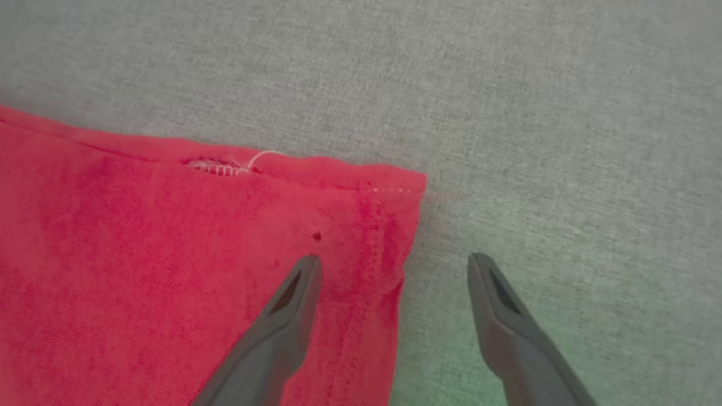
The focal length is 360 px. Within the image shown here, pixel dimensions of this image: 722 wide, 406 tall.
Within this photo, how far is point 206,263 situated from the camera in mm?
126

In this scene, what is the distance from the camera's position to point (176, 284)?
12.5 centimetres

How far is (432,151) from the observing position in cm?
13.3

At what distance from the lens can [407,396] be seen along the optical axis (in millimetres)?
113

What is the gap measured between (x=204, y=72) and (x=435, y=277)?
0.123 m

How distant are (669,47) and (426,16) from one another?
0.344 ft

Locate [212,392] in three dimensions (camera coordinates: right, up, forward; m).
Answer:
(-0.026, -0.033, 0.063)

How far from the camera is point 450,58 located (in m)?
0.144

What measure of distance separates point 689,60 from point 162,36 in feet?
0.741

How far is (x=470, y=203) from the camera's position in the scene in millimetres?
127

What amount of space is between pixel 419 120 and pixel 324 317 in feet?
0.262

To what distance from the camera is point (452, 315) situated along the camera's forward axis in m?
0.118

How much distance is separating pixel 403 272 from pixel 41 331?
127mm

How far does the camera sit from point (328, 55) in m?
0.149

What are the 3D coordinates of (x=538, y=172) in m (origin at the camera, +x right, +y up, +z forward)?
(0.066, 0.011, 0.128)

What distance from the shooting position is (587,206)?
123 mm

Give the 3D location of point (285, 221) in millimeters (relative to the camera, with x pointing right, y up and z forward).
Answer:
(-26, -7, 124)

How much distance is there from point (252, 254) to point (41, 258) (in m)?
0.079
